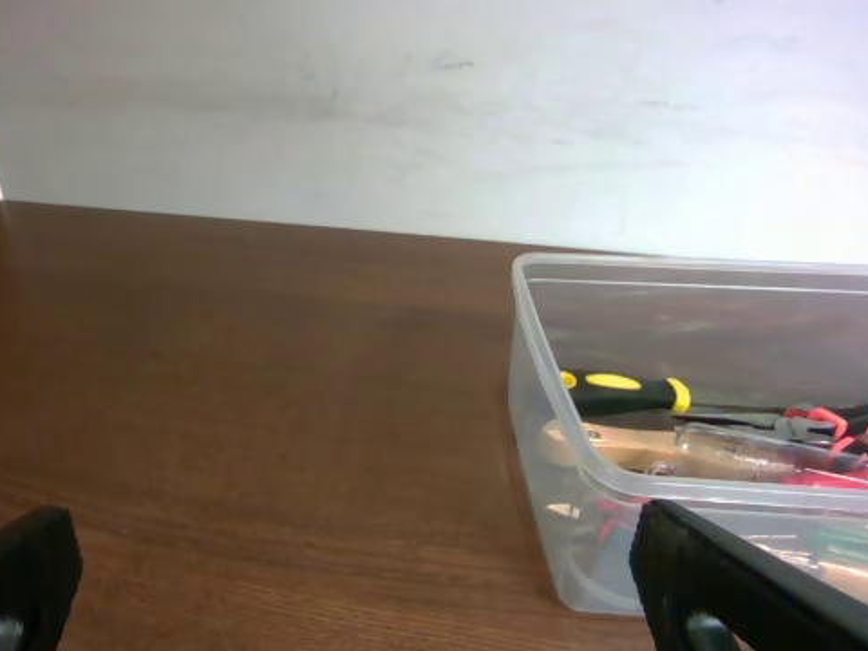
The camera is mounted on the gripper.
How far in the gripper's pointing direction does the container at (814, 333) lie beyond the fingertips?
The container at (814, 333): 0.275m.
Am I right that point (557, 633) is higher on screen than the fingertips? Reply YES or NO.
NO.
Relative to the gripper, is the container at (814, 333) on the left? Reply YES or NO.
NO
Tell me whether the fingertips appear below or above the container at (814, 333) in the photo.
The fingertips appear below the container at (814, 333) in the photo.
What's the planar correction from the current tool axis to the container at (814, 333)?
You'd move 0.302m to the right and 0.102m down.
